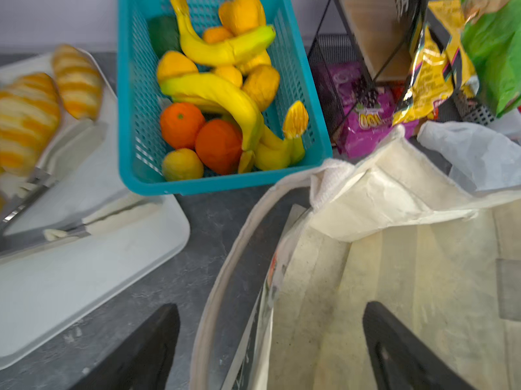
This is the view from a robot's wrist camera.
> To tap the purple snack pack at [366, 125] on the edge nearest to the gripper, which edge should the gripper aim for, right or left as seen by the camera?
Left
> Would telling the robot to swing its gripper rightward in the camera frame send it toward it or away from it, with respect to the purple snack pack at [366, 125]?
Toward it
